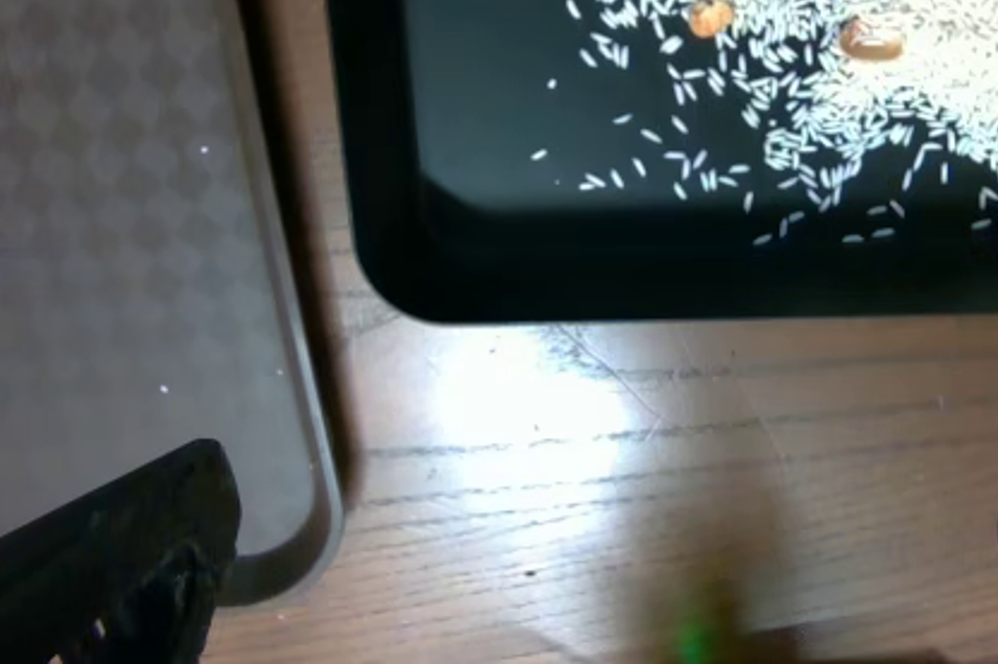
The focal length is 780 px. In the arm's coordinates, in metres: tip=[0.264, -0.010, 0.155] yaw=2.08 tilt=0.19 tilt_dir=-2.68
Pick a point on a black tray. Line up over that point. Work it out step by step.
Black tray: pixel (490, 245)
Going straight down, the gripper lands at: (607, 214)
Error right in the image ≈ -0.039 m
Error up in the image ≈ -0.012 m
Image right, in the arm's axes = (cos(yaw), sin(yaw)) = (cos(2.08), sin(2.08)) = (-0.487, 0.873)
Image up, in the arm's axes = (-sin(yaw), cos(yaw)) = (-0.873, -0.487)
Move = error right · image right + error up · image up = -0.039 · (-0.487, 0.873) + (-0.012) · (-0.873, -0.487) = (0.029, -0.028) m
Target = tip + move = (0.264, -0.010) + (0.029, -0.028) = (0.293, -0.038) m
Distance to move = √(0.029² + (-0.028)²) = 0.040 m
Already lined up (within 0.02 m)? 0.040 ≥ 0.02, so no
